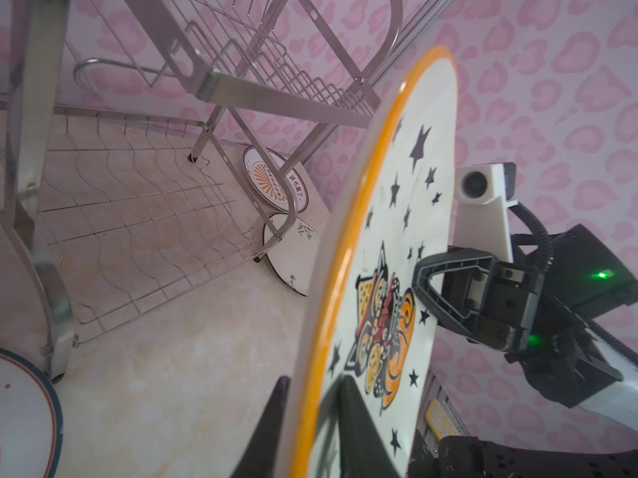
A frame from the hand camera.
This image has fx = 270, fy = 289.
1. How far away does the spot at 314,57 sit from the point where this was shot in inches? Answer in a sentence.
The spot at 314,57 is at a depth of 24.0 inches.
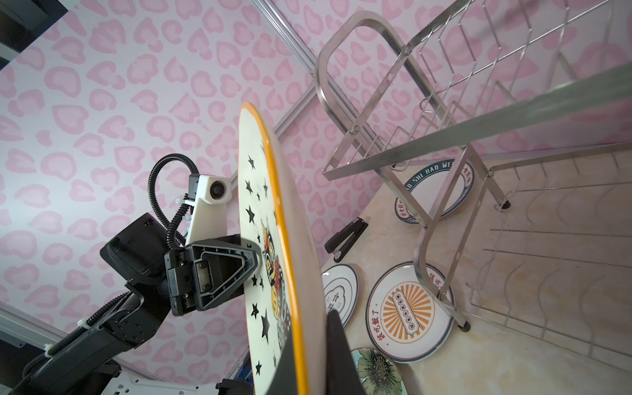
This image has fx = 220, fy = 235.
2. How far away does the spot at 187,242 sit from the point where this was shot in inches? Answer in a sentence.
The spot at 187,242 is at a depth of 9.7 inches.
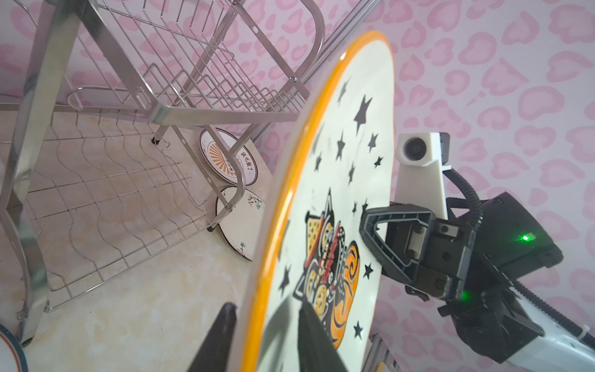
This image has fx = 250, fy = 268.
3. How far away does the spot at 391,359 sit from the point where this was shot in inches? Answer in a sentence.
The spot at 391,359 is at a depth of 30.2 inches.
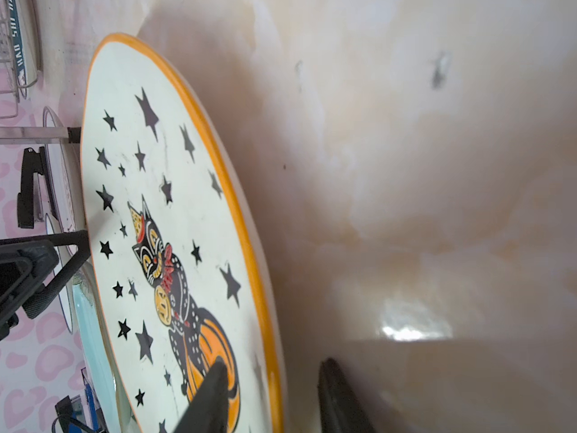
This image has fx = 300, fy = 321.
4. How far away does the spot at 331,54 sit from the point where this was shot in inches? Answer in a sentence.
The spot at 331,54 is at a depth of 2.9 inches.
